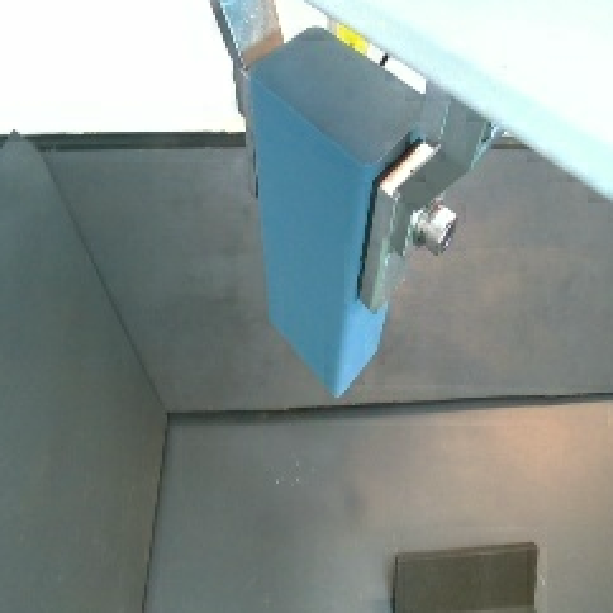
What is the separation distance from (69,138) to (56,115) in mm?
109

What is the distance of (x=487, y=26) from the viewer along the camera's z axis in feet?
0.218

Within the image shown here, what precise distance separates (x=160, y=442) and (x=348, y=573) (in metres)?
0.196

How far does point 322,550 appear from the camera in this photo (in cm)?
35.1

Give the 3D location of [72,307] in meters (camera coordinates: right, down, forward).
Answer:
(-0.209, 0.001, 0.346)

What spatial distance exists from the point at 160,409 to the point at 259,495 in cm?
11.8

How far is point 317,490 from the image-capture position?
0.378 meters

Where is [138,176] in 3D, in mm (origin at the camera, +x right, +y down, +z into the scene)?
(-164, -95, 380)

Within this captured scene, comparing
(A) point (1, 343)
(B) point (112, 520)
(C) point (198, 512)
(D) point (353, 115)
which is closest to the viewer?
(D) point (353, 115)

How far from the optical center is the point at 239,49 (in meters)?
0.133

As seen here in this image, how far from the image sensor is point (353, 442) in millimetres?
404

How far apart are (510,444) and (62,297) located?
44.7 centimetres

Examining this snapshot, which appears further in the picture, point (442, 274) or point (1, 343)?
point (442, 274)

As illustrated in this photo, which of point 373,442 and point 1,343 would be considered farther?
point 373,442

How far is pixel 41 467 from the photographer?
0.934 feet

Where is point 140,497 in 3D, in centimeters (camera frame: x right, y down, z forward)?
(-14.6, 12.6, 34.3)

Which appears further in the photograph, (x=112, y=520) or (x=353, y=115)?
(x=112, y=520)

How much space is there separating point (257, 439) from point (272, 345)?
2.86 inches

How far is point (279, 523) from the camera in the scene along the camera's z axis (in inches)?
14.20

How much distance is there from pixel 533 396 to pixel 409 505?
0.181m

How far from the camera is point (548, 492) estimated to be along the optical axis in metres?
0.390

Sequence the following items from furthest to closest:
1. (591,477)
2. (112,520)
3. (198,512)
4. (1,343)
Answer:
(591,477) → (198,512) → (112,520) → (1,343)

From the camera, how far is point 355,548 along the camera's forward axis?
1.162 ft
